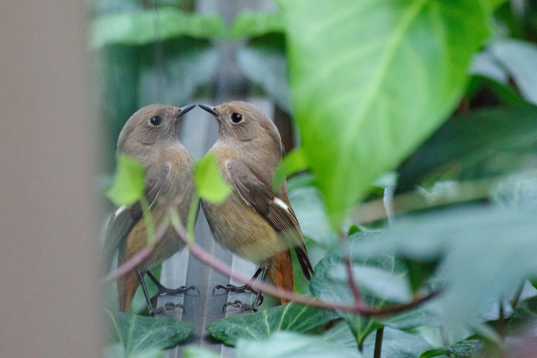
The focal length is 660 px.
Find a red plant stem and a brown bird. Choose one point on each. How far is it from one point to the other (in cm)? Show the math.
Red plant stem: at (285, 293), depth ≈ 34.9 cm
Brown bird: at (254, 199), depth ≈ 36.5 cm
Offset in the image plane ≈ 5.2 cm
Depth offset = 36.5 − 34.9 = 1.6 cm
Distance = √(offset in the image plane² + depth offset²) = √(5.2² + 1.6²) = 5.4 cm
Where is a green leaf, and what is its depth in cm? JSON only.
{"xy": [269, 322], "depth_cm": 37.3}
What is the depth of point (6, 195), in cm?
28.8
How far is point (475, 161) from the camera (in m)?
0.34
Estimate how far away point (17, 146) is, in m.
0.29
